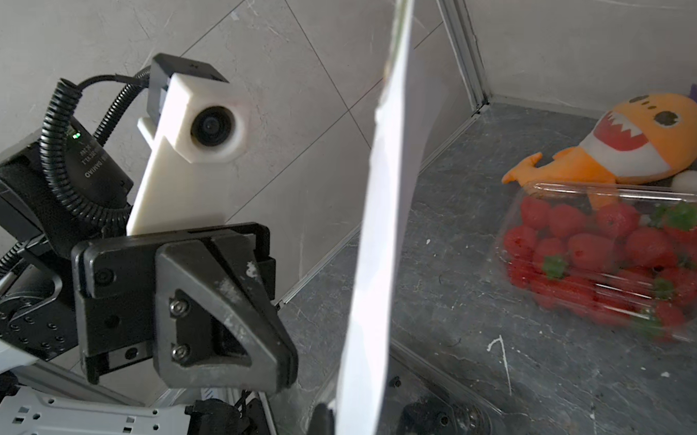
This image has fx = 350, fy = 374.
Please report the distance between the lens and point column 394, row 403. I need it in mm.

Its depth is about 385 mm.

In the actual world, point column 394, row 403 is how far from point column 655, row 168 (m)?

The distance is about 0.401 m.

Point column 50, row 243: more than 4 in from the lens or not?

yes

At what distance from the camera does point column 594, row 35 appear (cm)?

54.2 cm from the camera.

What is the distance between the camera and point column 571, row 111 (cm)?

Close to 63.5 cm.

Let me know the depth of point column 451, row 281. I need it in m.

Close to 0.537 m.

